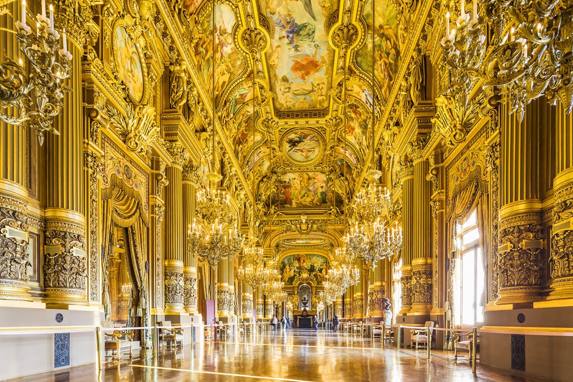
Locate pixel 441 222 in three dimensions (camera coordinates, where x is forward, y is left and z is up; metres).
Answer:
(13.56, -4.46, -0.90)

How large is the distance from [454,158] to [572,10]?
372 inches

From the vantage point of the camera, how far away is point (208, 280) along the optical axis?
69.4 ft

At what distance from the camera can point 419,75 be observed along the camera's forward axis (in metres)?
14.3

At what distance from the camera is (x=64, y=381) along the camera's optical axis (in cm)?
634

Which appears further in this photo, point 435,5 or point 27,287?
point 435,5

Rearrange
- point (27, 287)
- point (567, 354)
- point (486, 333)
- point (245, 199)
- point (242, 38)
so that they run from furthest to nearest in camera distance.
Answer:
point (245, 199)
point (242, 38)
point (486, 333)
point (27, 287)
point (567, 354)

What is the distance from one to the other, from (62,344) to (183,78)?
376 inches

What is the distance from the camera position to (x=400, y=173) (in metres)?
17.2

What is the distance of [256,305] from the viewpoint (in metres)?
37.8

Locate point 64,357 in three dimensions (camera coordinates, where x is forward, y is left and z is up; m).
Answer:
(7.80, 3.67, -2.75)

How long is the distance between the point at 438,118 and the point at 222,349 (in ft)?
27.3

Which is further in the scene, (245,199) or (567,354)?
(245,199)

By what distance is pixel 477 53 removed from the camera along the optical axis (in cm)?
379

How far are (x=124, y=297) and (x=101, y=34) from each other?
38.7 feet

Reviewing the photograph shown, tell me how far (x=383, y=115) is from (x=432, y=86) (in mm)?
5836

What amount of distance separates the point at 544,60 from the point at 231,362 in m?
7.87

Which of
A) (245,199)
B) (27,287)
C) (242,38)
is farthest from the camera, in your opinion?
(245,199)

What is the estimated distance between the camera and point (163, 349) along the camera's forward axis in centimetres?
1245

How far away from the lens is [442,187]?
13.7 metres

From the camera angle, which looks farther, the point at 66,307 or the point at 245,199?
the point at 245,199

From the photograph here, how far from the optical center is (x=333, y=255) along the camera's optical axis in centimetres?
3462

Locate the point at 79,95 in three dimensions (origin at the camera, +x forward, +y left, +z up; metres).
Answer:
(8.97, 3.93, 1.81)
